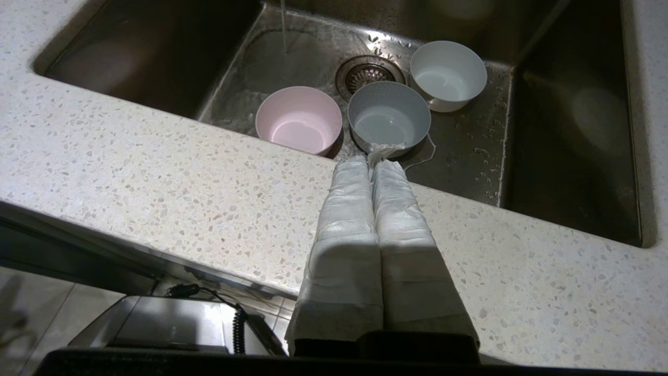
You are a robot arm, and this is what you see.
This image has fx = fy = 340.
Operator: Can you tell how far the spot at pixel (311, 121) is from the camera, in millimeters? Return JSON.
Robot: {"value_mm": 516}
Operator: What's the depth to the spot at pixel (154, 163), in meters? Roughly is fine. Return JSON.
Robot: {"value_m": 0.25}
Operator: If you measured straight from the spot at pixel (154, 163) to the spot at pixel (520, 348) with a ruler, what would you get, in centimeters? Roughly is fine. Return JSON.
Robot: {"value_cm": 28}
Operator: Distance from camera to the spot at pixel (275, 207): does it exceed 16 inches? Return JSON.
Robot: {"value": false}
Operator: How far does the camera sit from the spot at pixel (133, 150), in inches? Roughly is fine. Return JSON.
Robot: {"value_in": 10}
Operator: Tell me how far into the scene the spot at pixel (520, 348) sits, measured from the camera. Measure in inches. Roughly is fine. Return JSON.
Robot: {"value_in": 8}
